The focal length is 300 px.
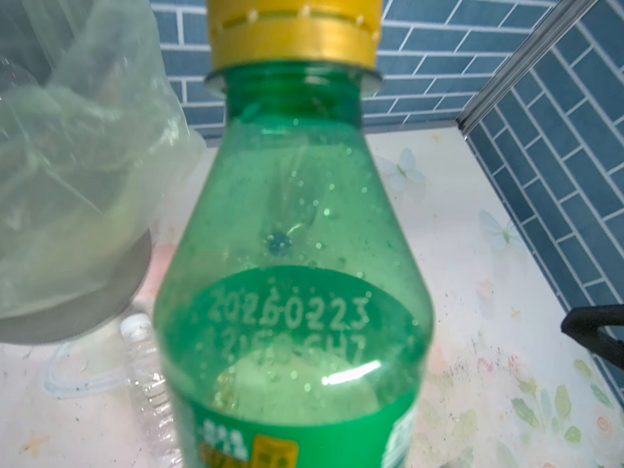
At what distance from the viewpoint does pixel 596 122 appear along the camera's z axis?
59.3 centimetres

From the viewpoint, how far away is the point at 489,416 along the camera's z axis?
44.4 centimetres

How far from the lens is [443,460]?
1.286ft

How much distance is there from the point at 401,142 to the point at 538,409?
504 mm

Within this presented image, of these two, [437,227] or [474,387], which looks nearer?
[474,387]

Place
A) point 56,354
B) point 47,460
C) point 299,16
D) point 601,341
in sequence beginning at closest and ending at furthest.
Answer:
1. point 299,16
2. point 601,341
3. point 47,460
4. point 56,354

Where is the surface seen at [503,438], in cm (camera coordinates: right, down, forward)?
(28.2, 28.3, 43.5)

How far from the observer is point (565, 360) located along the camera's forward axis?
54.1 cm

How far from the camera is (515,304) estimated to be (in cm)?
56.2

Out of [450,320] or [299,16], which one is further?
[450,320]

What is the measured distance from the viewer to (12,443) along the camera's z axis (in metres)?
0.261

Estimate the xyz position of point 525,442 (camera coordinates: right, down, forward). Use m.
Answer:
(0.320, 0.294, 0.445)

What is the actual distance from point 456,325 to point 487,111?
501 millimetres

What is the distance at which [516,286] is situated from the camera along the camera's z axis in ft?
1.908

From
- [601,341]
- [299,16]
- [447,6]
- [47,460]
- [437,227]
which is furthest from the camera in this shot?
[437,227]

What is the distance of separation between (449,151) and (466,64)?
0.150 m

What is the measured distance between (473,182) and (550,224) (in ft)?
0.577

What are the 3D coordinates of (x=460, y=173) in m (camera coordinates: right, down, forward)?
(0.310, -0.114, 0.676)

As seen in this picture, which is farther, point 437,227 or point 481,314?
point 437,227

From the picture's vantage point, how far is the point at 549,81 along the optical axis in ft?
2.129

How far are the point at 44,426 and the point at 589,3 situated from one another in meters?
0.967

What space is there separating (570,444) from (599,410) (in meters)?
0.099

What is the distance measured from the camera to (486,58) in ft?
2.127
